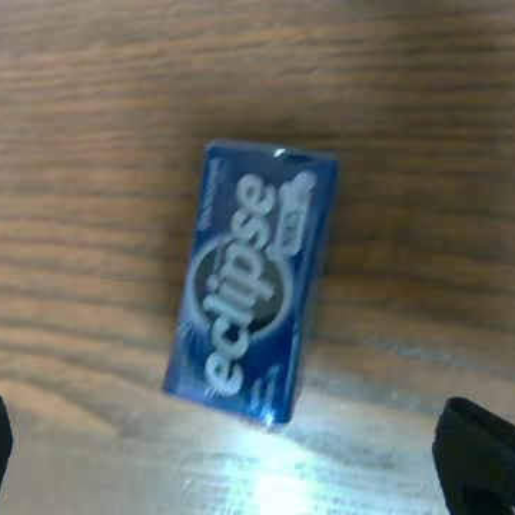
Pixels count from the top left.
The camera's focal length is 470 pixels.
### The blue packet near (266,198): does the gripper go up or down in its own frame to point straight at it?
Up.

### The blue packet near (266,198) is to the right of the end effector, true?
Yes.

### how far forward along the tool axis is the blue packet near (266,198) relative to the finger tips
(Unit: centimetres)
5 cm.

